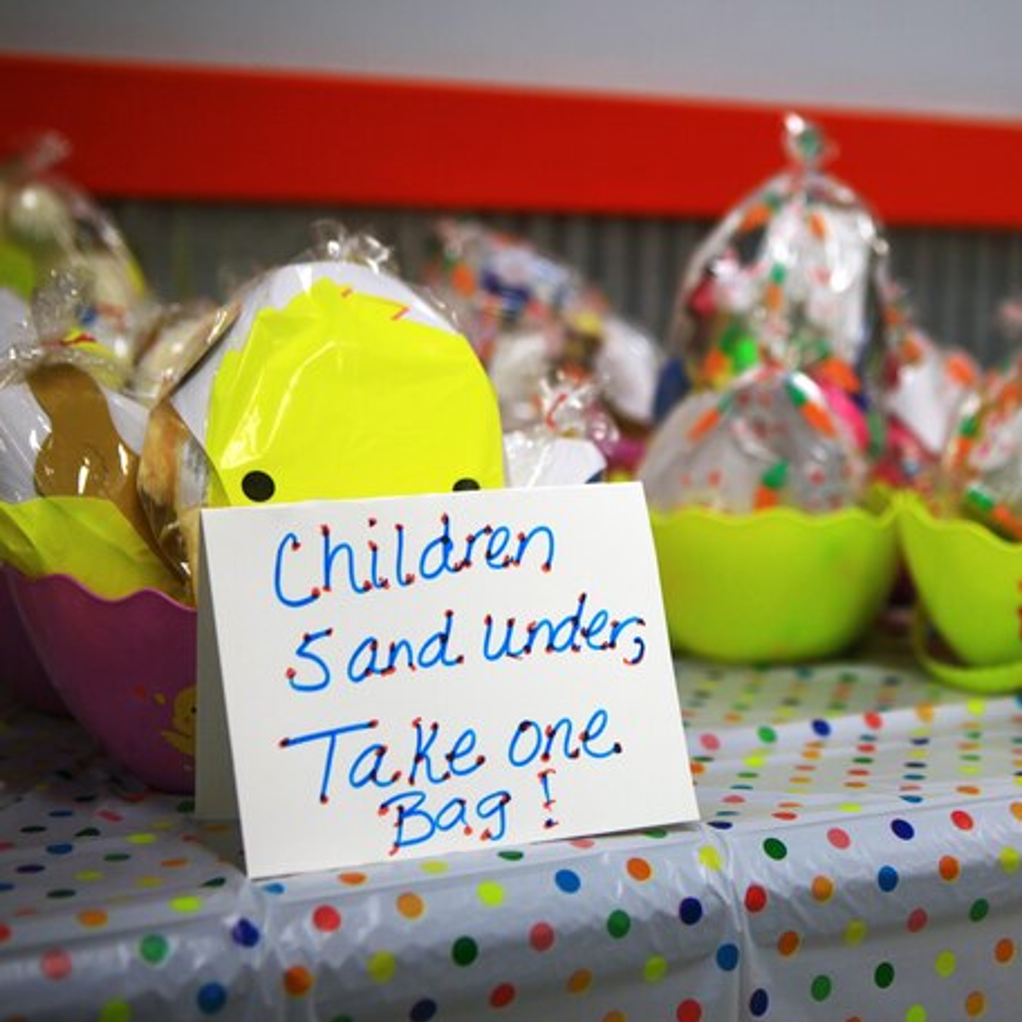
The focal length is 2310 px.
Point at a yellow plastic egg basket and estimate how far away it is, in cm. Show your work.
Pixel: (774, 581)
Edges: (664, 588), (895, 572)
Size in the image = sqrt((895 - 664)^2 + (588 - 572)^2) = 232 px
Physical size: about 14.5 cm
Distance from the camera = focal length * physical size / size in the image = 2310 * 14.5 / 232 = 144.4 cm
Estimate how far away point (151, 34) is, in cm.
206.9
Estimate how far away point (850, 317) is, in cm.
156.8
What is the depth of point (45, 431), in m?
1.188
